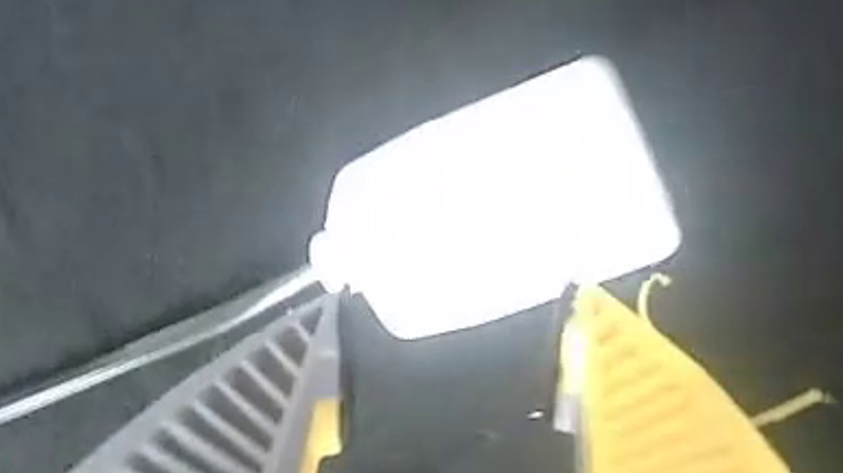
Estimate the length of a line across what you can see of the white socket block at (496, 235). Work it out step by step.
Physical size: about 3.2 cm
Endpoints: (448, 115), (527, 310)
Size in pixels = sqrt((527 - 448)^2 + (310 - 115)^2) = 210 px
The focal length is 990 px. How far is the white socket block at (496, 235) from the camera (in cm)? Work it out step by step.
Depth = focal length * physical size / size in pixels = 990 * 3.2 / 210 = 15.1 cm
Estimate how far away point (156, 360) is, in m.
0.182
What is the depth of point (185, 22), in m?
0.153
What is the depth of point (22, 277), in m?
0.173
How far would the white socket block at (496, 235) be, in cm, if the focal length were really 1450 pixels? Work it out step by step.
Depth = focal length * physical size / size in pixels = 1450 * 3.2 / 210 = 22.1 cm
